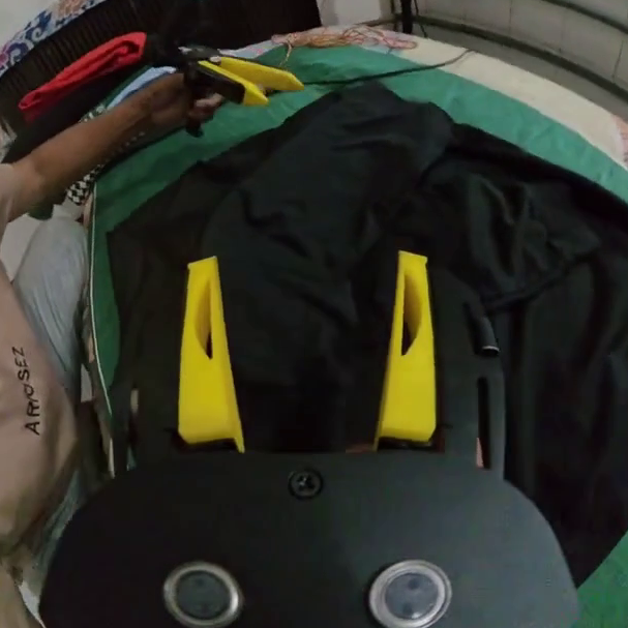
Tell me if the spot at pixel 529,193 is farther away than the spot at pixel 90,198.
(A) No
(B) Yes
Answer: A
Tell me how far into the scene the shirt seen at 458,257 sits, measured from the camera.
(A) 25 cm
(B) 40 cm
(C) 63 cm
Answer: A
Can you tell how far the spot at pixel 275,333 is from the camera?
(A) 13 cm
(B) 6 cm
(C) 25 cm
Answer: C
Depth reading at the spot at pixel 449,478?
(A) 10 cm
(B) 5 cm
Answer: B
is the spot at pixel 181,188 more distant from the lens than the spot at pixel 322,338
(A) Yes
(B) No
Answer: A
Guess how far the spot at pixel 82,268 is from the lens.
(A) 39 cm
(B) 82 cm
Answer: A
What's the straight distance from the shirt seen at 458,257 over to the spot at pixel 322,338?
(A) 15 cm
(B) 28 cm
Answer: A
